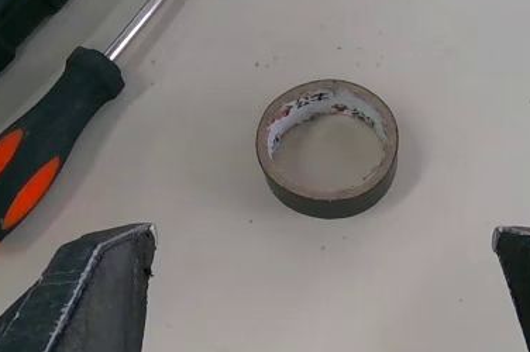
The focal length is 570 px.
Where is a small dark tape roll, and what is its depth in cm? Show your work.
Pixel: (323, 96)
Edges: (257, 149), (396, 149)
Apparent size = 396 − 257 = 139 px
Actual size ≈ 5.1 cm
Distance = focal length × actual size / apparent size = 570 × 5.1 / 139 = 20.9 cm
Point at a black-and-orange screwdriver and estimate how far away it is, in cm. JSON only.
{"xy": [13, 173], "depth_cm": 21.3}
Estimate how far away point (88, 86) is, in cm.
23.3
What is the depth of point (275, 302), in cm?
20.3
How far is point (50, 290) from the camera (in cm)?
6.9
